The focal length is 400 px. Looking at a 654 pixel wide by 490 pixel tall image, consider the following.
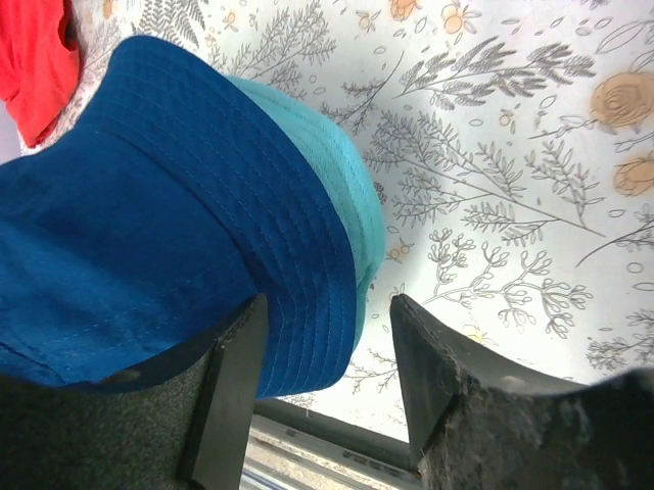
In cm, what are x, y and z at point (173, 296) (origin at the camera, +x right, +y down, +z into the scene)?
(-5.5, 1.7, 14.1)

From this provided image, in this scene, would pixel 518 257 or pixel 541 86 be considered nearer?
pixel 541 86

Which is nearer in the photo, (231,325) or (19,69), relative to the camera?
(231,325)

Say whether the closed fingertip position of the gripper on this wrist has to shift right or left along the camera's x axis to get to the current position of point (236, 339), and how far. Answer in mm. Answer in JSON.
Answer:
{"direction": "left", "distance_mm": 24}

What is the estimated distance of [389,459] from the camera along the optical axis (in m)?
0.34

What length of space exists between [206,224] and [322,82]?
7.78 inches

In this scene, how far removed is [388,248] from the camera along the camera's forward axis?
0.29 meters

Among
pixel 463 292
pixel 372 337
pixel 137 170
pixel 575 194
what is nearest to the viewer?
pixel 137 170

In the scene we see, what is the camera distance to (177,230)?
0.15 metres

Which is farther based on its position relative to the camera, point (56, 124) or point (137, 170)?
point (56, 124)

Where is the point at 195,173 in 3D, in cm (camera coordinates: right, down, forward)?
(-5.2, -2.9, 15.3)

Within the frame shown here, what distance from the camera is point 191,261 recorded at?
145 mm

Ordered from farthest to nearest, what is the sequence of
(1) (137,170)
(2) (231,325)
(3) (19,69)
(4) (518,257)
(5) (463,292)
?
(3) (19,69)
(5) (463,292)
(4) (518,257)
(1) (137,170)
(2) (231,325)

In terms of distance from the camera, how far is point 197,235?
0.485 feet

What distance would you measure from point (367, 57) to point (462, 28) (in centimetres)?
6.7

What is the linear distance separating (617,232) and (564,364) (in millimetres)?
84

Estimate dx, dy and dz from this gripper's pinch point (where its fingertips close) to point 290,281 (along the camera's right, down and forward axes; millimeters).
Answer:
(-16, -5, 16)

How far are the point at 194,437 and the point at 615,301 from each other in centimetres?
23.2

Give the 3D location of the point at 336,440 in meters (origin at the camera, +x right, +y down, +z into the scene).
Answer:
(0.006, 0.178, 0.370)

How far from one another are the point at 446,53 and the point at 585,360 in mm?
204

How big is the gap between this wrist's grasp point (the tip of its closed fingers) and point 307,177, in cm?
5.2

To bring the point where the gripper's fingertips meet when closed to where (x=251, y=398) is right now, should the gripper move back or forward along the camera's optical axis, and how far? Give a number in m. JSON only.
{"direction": "back", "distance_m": 0.023}

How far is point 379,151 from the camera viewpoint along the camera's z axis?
286 millimetres

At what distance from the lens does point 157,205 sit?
146 mm

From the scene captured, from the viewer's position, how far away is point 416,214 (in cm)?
27.8

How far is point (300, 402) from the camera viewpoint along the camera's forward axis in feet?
1.23

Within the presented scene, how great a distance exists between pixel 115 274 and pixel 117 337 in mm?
22
